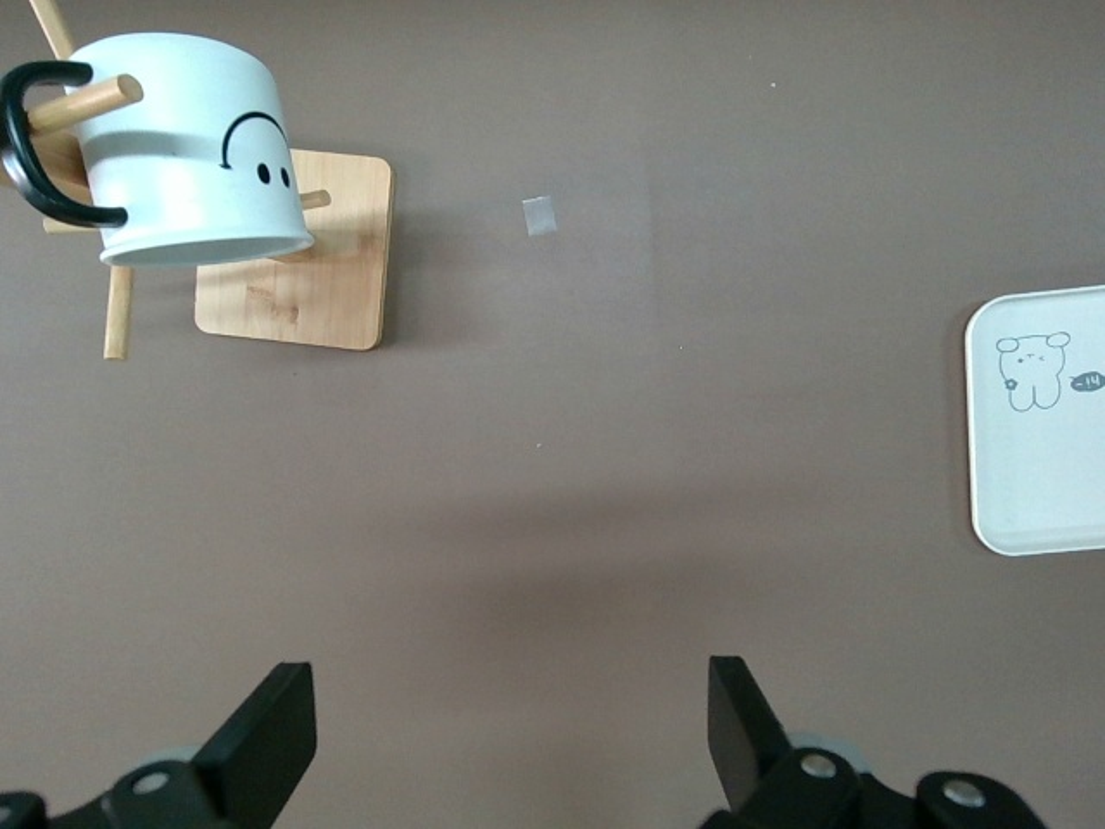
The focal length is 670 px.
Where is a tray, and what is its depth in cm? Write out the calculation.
Pixel: (1033, 344)
Edges: (1035, 294), (1035, 553)
Span in the image = 553 - 294 = 259 px
Physical span ≈ 21.7 cm
Distance = focal length * physical span / span in the image = 670 * 21.7 / 259 = 56.1 cm
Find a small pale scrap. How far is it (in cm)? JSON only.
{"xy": [539, 208], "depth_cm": 55.8}
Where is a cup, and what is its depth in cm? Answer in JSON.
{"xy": [190, 164], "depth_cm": 28.7}
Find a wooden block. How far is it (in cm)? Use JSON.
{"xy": [320, 297], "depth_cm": 56.8}
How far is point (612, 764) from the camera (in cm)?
60.6
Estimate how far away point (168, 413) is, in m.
0.59
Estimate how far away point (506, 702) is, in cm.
60.4
